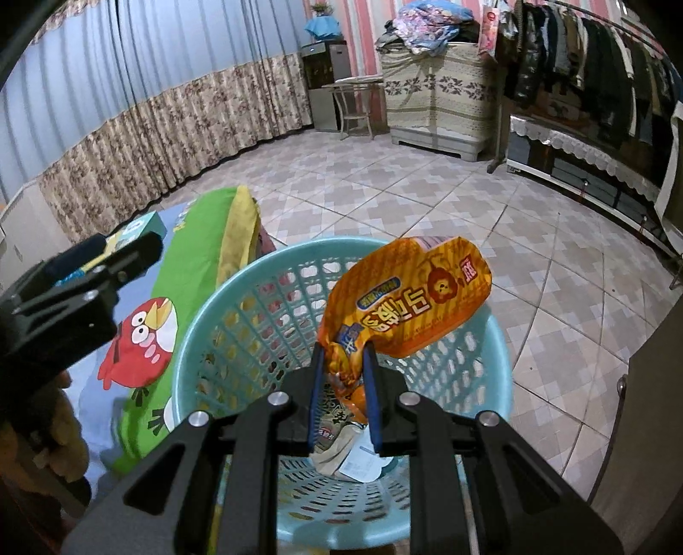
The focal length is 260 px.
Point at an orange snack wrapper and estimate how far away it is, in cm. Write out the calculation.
Location: (410, 299)
Opposite edges: (349, 268), (427, 346)
Size in pixels = √((427 - 349)² + (346 - 268)²) = 110 px
True size ≈ 6.2 cm
Distance from the camera = focal length × true size / size in pixels = 260 × 6.2 / 110 = 14.7 cm
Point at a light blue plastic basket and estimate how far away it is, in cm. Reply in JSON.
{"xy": [188, 342], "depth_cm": 18.5}
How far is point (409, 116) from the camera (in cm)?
162.3
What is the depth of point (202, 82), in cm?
163.9
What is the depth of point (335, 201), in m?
1.33
